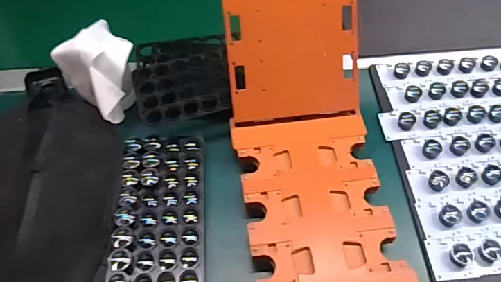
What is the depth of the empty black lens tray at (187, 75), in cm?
57.0
